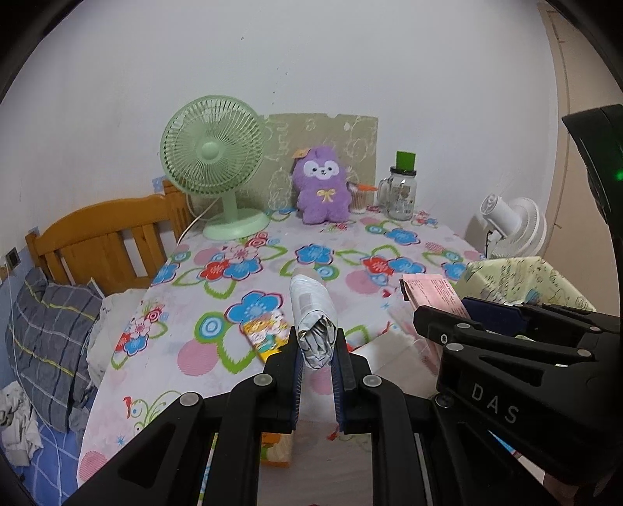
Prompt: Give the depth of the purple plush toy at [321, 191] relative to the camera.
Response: It's 56.3 cm away.

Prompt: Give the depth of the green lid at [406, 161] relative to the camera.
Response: It's 53.7 cm away.

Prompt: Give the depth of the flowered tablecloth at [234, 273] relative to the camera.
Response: It's 41.3 cm away.

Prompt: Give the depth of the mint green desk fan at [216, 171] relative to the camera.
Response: It's 41.0 cm away.

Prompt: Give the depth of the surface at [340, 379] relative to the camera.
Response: It's 8.3 cm away.

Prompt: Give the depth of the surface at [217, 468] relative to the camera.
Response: It's 3.9 cm away.

